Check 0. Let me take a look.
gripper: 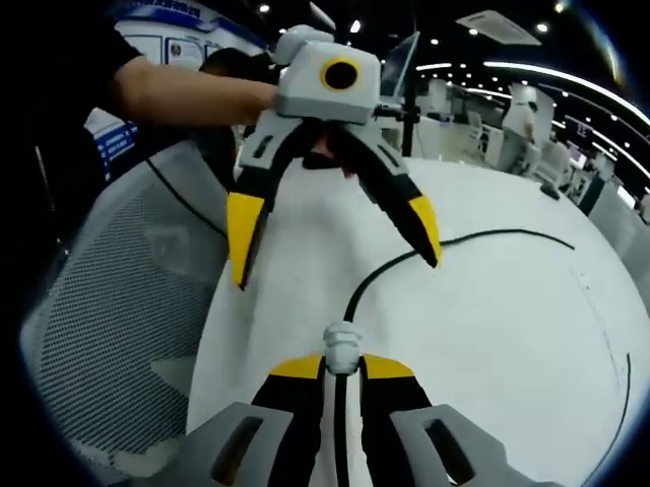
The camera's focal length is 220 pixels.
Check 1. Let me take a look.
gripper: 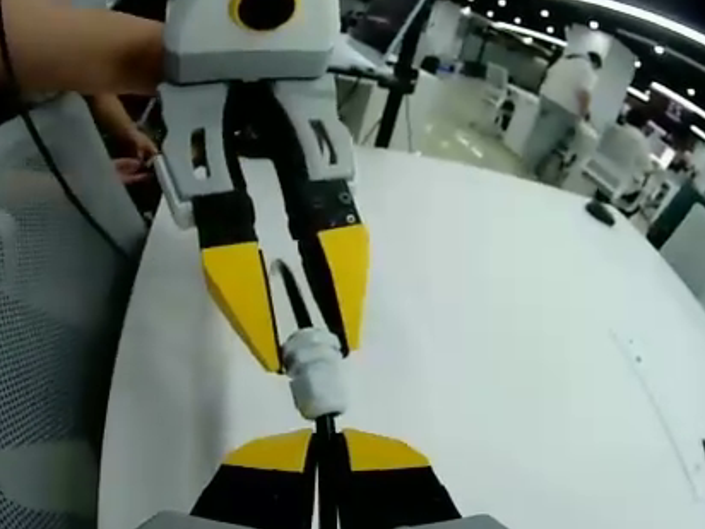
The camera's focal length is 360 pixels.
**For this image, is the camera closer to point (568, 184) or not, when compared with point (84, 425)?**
No.

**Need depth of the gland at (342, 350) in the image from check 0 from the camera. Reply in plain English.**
Roughly 10.9 cm.

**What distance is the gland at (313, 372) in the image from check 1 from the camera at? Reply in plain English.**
Looks like 11.6 cm.

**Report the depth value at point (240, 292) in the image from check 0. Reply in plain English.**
I'd say 21.3 cm.

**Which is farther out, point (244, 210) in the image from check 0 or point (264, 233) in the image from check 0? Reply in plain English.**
Point (264, 233) in the image from check 0 lies farther out.

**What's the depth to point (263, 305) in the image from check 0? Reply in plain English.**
Point (263, 305) in the image from check 0 sits about 20.2 cm away.

